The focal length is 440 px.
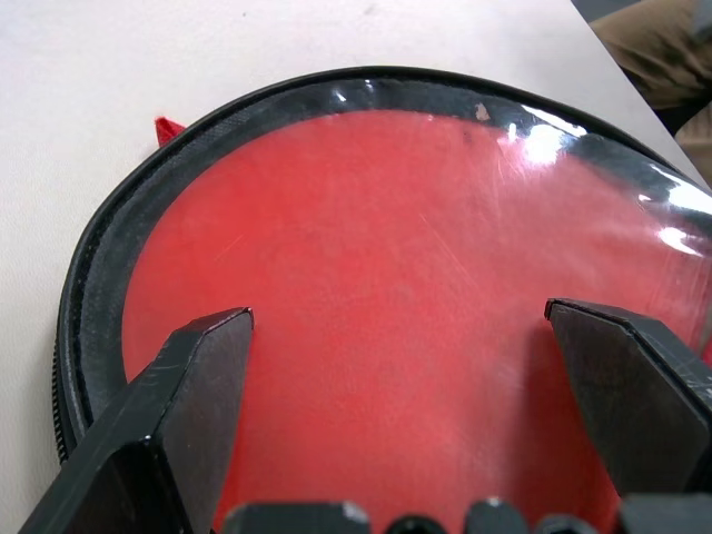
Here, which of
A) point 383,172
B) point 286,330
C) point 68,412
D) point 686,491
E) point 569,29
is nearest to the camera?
point 686,491

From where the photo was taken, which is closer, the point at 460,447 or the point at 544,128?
the point at 460,447

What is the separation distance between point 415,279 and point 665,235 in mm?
82

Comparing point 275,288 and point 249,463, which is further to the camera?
point 275,288

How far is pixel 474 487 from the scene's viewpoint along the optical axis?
0.090 m

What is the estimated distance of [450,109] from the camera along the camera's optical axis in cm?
15.8

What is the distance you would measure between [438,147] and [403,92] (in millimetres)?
28

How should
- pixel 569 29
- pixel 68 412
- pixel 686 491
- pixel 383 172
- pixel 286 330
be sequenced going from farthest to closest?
pixel 569 29 → pixel 383 172 → pixel 286 330 → pixel 68 412 → pixel 686 491

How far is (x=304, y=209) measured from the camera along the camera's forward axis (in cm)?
12.9

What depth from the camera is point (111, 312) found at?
0.101 metres

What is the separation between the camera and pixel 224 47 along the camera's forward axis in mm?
217

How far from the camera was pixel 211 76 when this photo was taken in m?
0.201

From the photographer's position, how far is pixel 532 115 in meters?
0.159

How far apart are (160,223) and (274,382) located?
56 mm

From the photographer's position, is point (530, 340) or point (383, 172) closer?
point (530, 340)

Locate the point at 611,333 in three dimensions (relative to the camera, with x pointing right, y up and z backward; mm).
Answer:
(46, -11, -78)

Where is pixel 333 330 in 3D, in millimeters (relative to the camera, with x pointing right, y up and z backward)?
(-6, -15, -109)

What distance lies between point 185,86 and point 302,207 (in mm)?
112

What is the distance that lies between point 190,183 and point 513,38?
196 millimetres

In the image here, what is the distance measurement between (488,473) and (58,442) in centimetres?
8.9

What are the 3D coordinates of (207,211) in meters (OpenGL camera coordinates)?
(-0.043, 0.017, -0.124)

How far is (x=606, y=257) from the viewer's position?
0.127 metres

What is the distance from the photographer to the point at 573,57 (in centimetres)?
22.5
